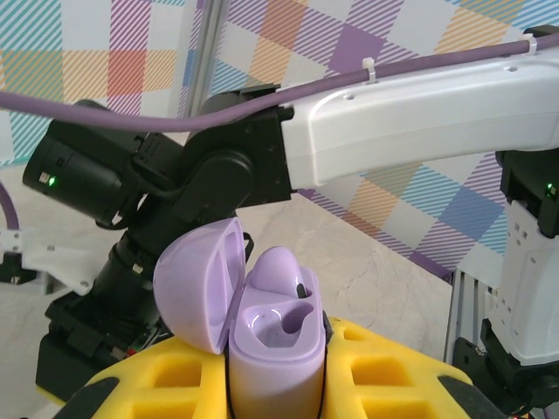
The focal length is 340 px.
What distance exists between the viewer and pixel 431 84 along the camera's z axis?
19.7 centimetres

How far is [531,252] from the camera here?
28.9cm

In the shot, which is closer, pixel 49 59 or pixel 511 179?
pixel 511 179

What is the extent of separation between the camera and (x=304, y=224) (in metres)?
0.676

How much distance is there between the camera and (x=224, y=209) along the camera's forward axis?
0.208 metres

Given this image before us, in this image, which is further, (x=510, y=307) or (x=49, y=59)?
(x=49, y=59)

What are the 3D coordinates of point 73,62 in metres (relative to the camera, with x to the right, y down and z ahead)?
(-0.338, -0.250, 0.571)

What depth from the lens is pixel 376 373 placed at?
68 mm

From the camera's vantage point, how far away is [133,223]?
0.246m

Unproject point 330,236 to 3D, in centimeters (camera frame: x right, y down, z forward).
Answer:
(11.0, 5.0, 67.5)

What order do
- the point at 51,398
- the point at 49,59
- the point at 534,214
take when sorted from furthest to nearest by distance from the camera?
1. the point at 49,59
2. the point at 534,214
3. the point at 51,398

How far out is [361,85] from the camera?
207 mm

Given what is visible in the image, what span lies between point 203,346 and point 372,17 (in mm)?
724

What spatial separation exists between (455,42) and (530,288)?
47.3 centimetres

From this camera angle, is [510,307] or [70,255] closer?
[70,255]

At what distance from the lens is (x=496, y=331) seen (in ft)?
1.275

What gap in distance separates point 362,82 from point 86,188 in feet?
0.608

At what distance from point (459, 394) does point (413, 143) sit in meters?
0.179

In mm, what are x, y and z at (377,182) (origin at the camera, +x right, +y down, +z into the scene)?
(226, -63, 751)

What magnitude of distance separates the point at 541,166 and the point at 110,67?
2.222ft

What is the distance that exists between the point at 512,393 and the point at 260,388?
1.552 feet

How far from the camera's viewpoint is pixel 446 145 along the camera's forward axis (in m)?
0.212

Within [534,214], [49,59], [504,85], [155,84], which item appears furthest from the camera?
[155,84]
